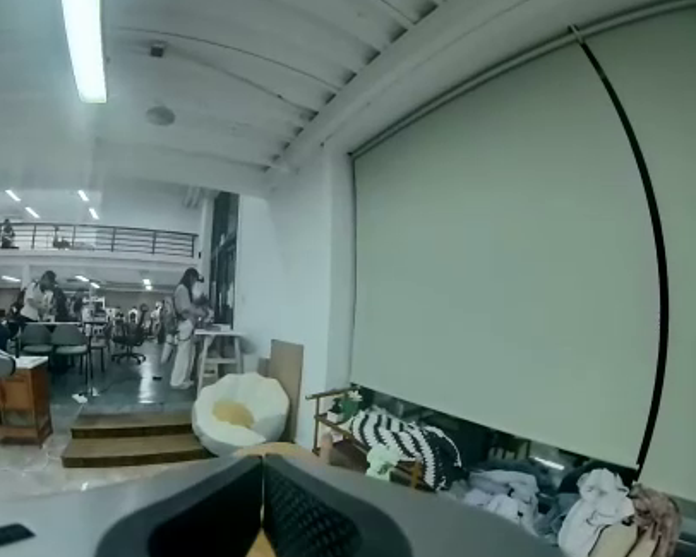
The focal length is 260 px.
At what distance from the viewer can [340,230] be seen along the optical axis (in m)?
2.126

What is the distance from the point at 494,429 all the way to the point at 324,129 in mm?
2340

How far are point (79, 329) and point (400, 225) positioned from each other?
3665 mm

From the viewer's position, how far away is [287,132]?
2.407m

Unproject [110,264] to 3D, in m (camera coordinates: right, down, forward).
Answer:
(-3.585, -0.397, 2.973)

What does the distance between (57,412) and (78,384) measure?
75.4 cm

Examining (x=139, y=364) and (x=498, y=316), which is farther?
(x=139, y=364)

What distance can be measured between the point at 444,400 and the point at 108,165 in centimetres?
345.3

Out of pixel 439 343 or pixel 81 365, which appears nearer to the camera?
pixel 439 343

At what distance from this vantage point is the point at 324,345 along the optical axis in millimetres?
1942

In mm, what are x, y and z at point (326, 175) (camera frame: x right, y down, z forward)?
(-151, -869, 2210)

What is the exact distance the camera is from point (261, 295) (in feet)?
9.646

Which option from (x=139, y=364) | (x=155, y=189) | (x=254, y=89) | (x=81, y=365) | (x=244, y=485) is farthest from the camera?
(x=155, y=189)

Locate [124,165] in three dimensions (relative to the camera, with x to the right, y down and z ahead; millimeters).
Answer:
(-2109, -1288, 1952)

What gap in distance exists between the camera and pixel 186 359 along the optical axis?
2595mm

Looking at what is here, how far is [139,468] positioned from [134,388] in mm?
1458

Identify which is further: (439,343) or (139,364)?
(139,364)

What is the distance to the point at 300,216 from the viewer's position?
2.466 m

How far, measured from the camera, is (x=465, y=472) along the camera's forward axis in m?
1.192

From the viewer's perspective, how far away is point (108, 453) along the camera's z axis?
1.127 metres

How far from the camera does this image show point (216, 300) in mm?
3999

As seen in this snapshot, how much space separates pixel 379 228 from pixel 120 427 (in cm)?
273.6

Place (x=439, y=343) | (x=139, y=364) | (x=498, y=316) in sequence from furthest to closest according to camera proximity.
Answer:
(x=139, y=364) > (x=439, y=343) > (x=498, y=316)
